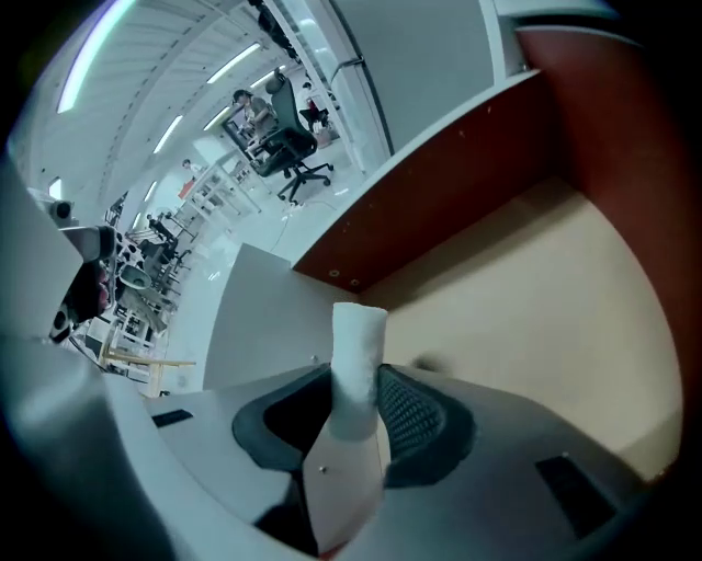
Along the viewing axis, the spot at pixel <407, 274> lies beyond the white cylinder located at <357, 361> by 9.7 centimeters.
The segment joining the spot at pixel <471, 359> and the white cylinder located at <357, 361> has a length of 11.0 centimeters.
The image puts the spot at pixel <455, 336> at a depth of 13.8 centimeters.
